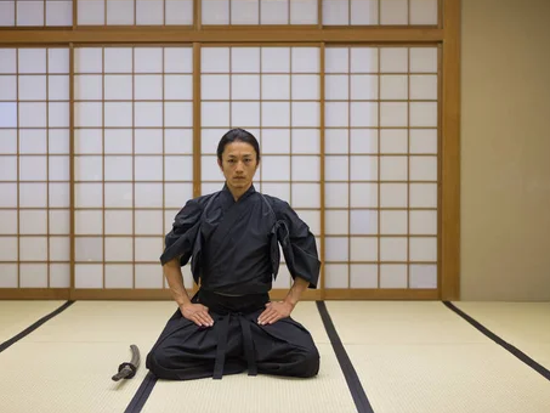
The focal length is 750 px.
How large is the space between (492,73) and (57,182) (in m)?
3.21

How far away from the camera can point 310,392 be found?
9.98ft

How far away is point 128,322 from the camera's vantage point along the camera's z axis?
4564 millimetres

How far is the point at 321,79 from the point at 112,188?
170 centimetres

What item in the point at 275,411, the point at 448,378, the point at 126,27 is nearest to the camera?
the point at 275,411

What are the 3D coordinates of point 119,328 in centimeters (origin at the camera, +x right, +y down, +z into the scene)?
(-91, 71, 437)

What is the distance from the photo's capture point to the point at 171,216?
5.44 m

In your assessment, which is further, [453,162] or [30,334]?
[453,162]

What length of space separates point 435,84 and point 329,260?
4.85 feet

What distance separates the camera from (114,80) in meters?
5.39

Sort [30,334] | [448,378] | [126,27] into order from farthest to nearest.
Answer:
[126,27], [30,334], [448,378]

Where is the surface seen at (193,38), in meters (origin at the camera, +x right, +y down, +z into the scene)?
(-0.58, -1.20, 5.32)

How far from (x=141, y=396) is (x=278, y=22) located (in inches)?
127

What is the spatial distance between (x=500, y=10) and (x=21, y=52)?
3.45 m

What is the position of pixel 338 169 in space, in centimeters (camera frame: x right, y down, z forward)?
(46, -27, 545)

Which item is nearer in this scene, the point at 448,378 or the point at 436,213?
the point at 448,378

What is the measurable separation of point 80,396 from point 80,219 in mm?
2614

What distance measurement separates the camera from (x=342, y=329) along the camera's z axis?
4.38 meters

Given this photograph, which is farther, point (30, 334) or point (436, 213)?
point (436, 213)

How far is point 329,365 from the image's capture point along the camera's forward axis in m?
3.53

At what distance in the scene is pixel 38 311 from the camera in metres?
4.90

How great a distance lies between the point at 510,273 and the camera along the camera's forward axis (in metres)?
5.42

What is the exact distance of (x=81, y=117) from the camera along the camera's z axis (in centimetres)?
539
